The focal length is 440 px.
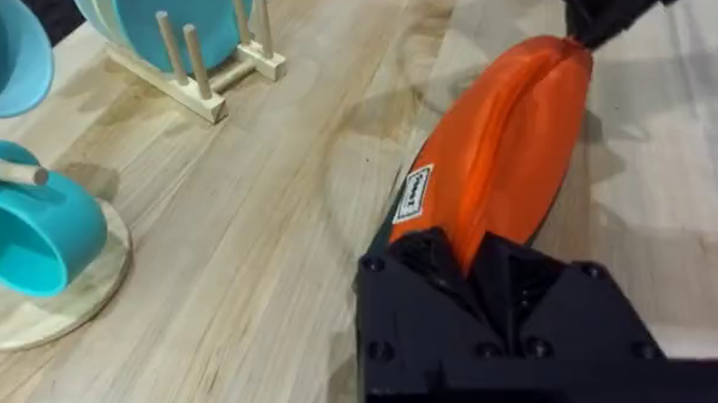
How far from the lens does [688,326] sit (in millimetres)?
265

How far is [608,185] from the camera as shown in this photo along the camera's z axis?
32.7 cm

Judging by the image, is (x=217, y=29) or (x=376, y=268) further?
(x=217, y=29)

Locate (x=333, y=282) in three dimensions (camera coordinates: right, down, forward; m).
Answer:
(-0.016, 0.049, 0.263)

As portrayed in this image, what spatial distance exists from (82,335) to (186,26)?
0.644 ft

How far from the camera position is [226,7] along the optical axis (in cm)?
34.0

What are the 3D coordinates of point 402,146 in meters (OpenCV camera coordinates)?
(0.033, -0.041, 0.333)

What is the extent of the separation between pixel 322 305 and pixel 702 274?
24.6 cm

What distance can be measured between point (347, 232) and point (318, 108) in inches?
4.65

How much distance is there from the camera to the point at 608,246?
29.4 centimetres

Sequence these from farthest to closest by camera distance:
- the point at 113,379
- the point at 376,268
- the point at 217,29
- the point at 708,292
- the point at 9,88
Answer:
the point at 217,29
the point at 708,292
the point at 113,379
the point at 9,88
the point at 376,268

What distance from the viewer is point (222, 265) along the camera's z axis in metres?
0.264

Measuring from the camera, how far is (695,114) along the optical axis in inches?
15.09

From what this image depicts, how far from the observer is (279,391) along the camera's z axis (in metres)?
0.225

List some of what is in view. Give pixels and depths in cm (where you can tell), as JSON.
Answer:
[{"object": "wooden rack", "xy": [196, 68], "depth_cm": 30.3}, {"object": "wooden mug stand", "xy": [21, 173], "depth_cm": 17.1}, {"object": "fabric", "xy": [507, 142]}]

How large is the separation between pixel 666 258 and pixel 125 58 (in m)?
0.424

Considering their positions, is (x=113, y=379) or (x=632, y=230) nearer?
(x=113, y=379)

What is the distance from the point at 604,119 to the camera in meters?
0.370
